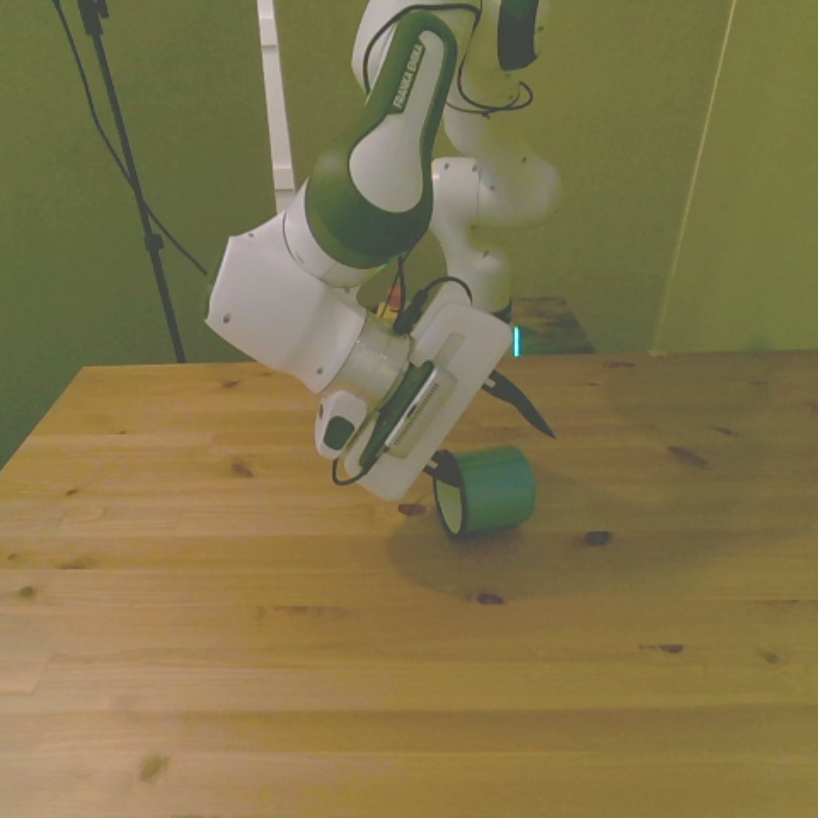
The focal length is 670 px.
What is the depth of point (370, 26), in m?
0.622
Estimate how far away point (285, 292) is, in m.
0.538
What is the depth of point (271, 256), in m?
0.550
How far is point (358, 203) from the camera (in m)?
0.487
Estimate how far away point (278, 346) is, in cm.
54.7
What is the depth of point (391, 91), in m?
0.530
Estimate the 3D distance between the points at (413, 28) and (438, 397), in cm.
31.8
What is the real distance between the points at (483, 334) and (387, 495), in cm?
17.5
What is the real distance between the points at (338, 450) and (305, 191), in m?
0.221
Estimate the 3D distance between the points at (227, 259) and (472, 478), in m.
0.308
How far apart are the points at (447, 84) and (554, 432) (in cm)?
32.6
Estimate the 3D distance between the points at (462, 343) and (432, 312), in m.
0.038
